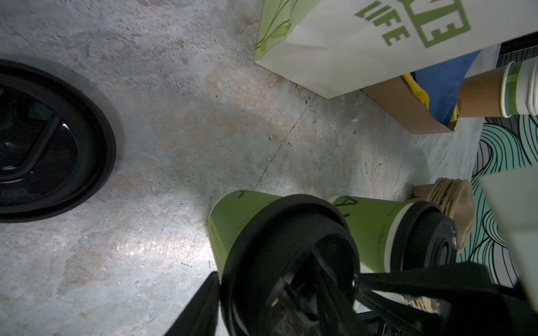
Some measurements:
Q1. From the wrist camera's view, on which side of the gripper, left or right, could another object sit without sharing the black lid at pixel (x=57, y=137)'s side?
A1. right

Q2. Does the black lid fall inside the left half of the frame?
A2. yes

